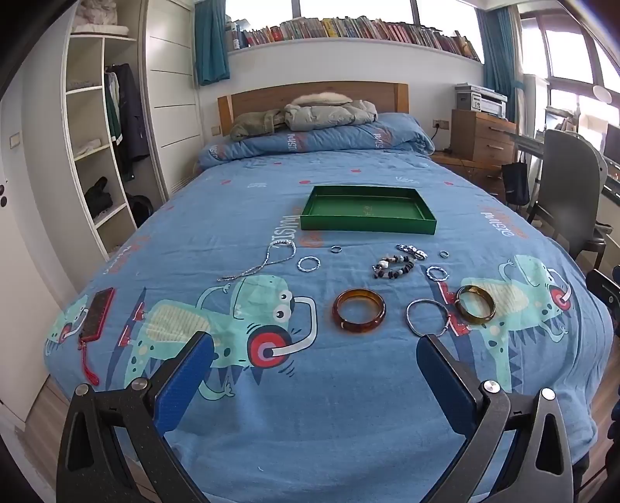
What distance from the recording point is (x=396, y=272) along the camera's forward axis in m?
0.377

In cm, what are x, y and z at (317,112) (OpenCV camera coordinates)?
(1.5, -94.4, 127.4)

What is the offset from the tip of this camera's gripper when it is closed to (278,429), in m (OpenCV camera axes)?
(-0.040, 0.147, 0.083)

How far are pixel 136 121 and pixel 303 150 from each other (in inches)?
43.56

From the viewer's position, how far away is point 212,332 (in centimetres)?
32.3

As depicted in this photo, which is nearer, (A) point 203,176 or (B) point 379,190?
(B) point 379,190

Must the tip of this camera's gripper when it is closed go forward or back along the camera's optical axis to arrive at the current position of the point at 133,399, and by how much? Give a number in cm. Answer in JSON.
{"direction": "back", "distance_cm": 7.7}

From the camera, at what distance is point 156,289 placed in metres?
0.409

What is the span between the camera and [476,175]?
1520 mm

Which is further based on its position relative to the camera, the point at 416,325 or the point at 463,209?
the point at 463,209

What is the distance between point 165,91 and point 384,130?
5.113 ft

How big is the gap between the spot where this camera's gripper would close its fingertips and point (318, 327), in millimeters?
200

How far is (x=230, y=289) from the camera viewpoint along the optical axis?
39.0cm

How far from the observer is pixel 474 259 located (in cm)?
39.6

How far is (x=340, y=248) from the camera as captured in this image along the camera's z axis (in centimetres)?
45.6

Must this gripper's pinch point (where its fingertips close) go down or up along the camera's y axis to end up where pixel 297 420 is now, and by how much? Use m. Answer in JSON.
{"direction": "down", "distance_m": 0.138}

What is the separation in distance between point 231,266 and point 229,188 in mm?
554

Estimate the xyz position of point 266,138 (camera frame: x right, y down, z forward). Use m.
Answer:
(-0.304, -0.787, 1.335)

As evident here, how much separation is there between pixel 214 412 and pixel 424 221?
504 mm

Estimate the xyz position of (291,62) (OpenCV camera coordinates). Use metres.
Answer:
(-0.190, -1.625, 1.405)

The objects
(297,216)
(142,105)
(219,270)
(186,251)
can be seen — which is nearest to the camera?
(219,270)

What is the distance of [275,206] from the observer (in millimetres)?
657

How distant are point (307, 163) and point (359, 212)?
64.0cm

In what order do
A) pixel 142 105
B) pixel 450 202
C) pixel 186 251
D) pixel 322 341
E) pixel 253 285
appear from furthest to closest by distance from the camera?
pixel 142 105
pixel 450 202
pixel 186 251
pixel 253 285
pixel 322 341

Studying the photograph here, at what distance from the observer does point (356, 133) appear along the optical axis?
1323 mm

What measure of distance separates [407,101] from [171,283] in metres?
2.041

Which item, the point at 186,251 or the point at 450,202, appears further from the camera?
the point at 450,202
